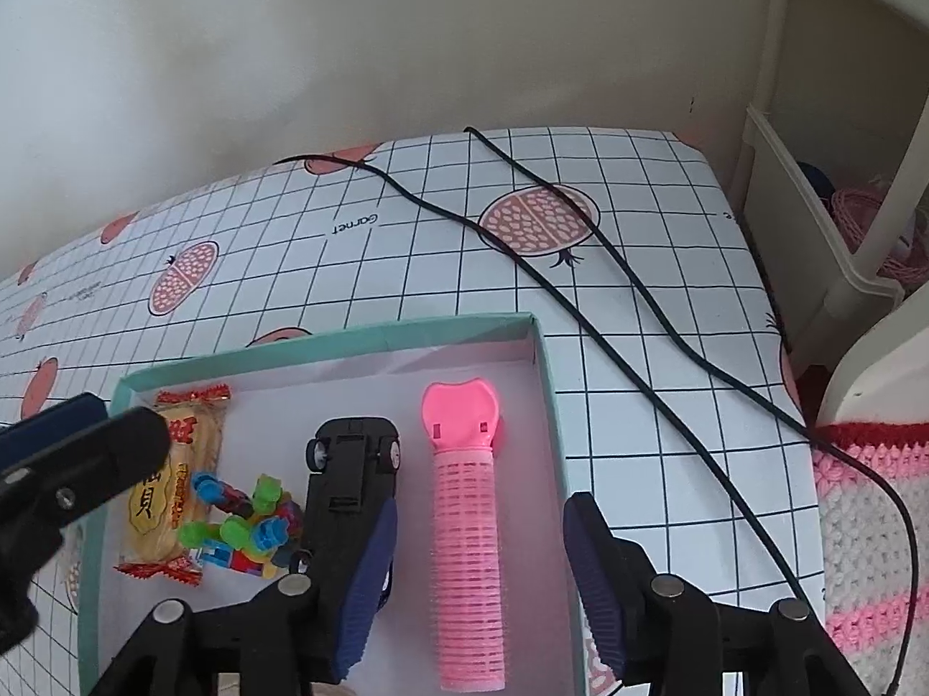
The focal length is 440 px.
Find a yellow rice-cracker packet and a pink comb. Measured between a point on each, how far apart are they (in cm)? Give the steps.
Yellow rice-cracker packet: at (162, 502), depth ≈ 15.6 cm
Pink comb: at (461, 415), depth ≈ 15.4 cm
Gap in the image plane ≈ 14.0 cm
Depth gap = 15.6 - 15.4 = 0.2 cm
Straight-line distance = √(gap in the image plane² + depth gap²) = √(14.0² + 0.2²) = 14.0 cm
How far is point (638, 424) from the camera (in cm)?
17.5
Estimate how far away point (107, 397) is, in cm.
23.1
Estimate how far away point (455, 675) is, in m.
0.12
